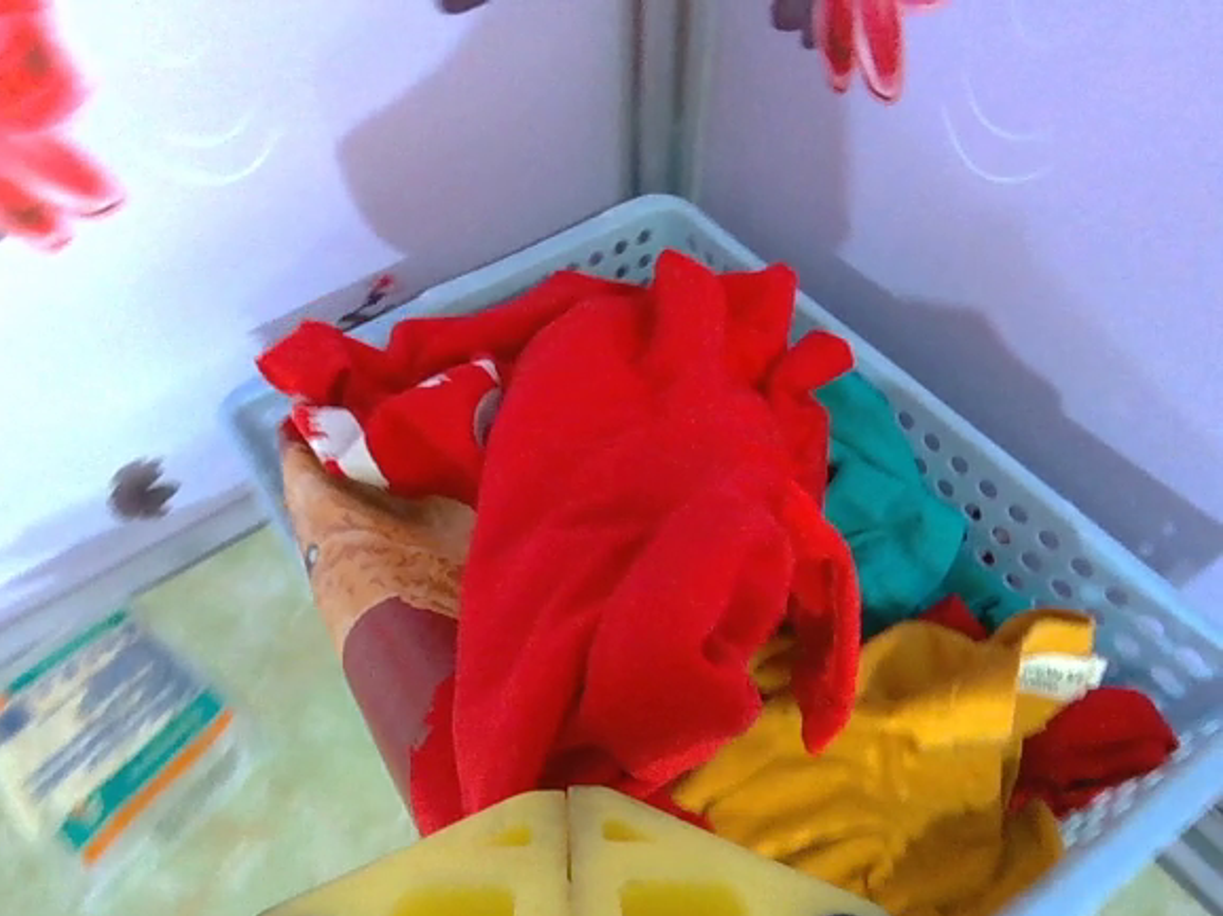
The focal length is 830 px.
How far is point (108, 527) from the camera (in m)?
0.421
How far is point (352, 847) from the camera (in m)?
0.334
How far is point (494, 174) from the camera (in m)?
0.411
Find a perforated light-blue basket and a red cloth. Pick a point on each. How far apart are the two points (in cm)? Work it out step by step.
Perforated light-blue basket: pixel (1027, 534), depth ≈ 31.9 cm
Red cloth: pixel (1107, 739), depth ≈ 27.7 cm
Difference in the image plane ≈ 6.9 cm
Depth difference = 31.9 − 27.7 = 4.2 cm
Straight-line distance = √(difference in the image plane² + depth difference²) = √(6.9² + 4.2²) = 8.1 cm
